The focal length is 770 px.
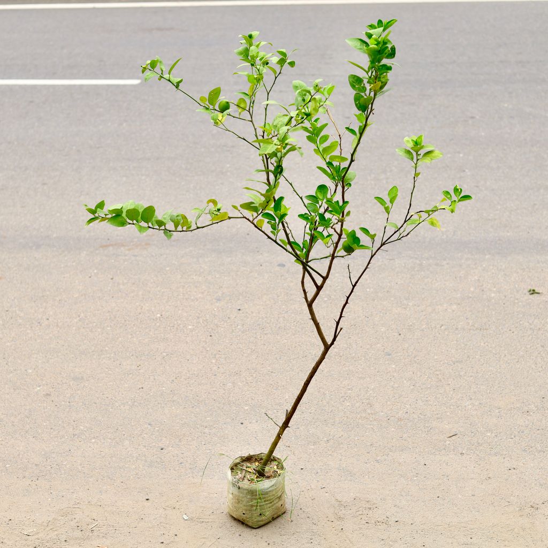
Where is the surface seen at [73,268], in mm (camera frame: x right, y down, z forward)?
(-1461, -37, 5605)

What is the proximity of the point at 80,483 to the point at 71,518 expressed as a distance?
237 millimetres

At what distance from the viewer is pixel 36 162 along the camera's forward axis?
23.1 ft

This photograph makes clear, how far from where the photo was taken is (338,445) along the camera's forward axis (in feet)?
13.2

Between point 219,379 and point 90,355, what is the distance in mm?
849

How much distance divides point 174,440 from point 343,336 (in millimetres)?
1331

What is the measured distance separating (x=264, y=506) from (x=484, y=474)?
1135mm

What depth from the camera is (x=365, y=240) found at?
6.05 m

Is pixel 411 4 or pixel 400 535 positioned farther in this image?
pixel 411 4

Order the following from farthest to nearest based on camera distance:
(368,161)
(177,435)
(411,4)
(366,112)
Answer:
1. (411,4)
2. (368,161)
3. (177,435)
4. (366,112)

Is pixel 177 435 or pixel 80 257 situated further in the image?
pixel 80 257

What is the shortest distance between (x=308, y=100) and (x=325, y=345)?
1.06m

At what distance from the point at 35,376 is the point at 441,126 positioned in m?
4.64

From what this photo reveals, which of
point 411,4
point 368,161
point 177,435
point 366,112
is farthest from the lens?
point 411,4

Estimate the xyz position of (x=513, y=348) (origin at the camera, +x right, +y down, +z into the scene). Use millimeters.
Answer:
(1467, 457, 4723)

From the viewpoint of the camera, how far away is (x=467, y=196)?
300 centimetres

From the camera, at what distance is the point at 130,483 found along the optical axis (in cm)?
378

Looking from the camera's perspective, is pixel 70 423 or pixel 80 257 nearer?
pixel 70 423

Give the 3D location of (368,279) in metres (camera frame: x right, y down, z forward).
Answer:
(0.66, 0.04, 5.42)

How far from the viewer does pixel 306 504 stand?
3.65 metres

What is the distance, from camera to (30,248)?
19.2 feet

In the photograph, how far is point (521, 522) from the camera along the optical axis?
11.5 ft

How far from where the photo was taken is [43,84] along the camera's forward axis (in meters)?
8.63
